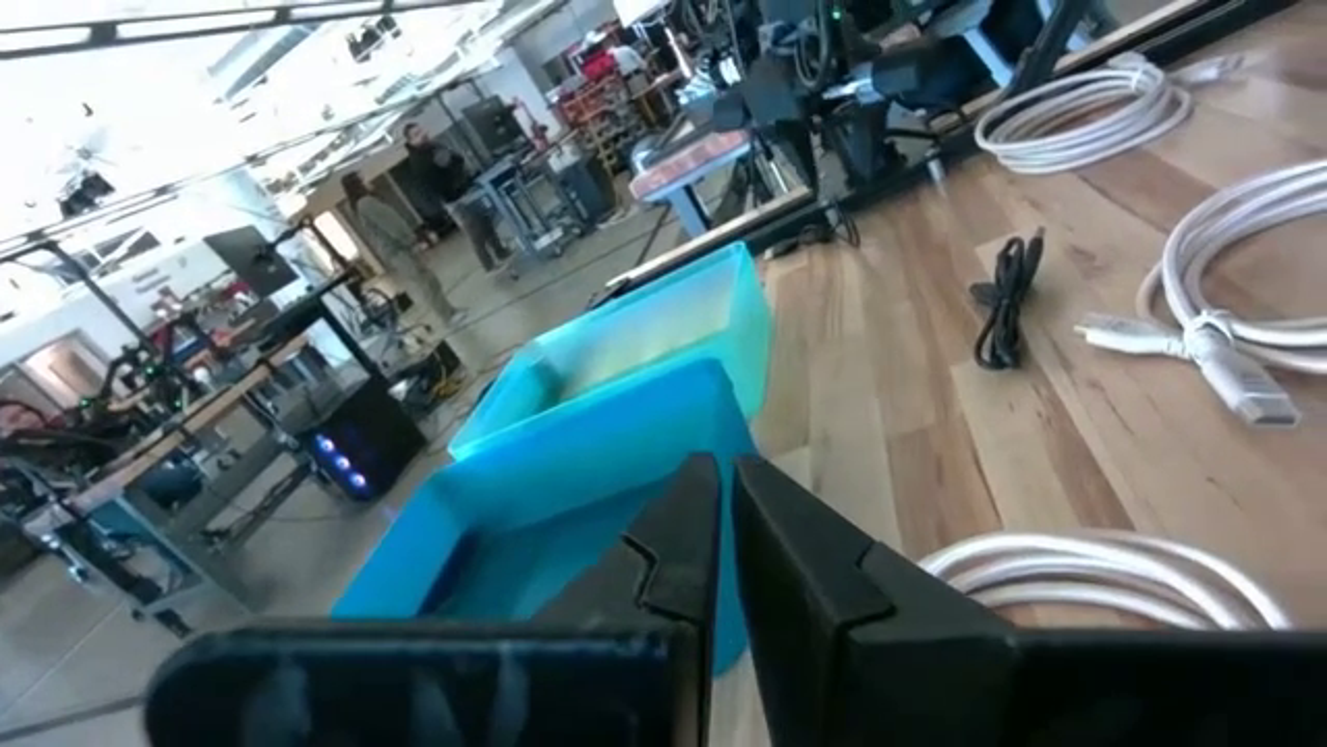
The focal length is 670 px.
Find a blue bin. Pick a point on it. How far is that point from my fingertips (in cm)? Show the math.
Where the fingertips would meet: pixel (730, 496), depth: about 11.0 cm
Blue bin: pixel (693, 318), depth: about 62.5 cm
Forward = object depth - fingertip depth = 62.5 - 11.0 = 51.5 cm
Right of the fingertips: about 1.4 cm
Down from the fingertips: about -7.5 cm
Straight-line distance = sqrt(forward^2 + right^2 + down^2) = sqrt(51.5^2 + 1.4^2 + (-7.5)^2) = 52.1 cm
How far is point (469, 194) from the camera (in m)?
5.229
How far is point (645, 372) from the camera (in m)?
0.442
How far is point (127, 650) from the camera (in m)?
3.115
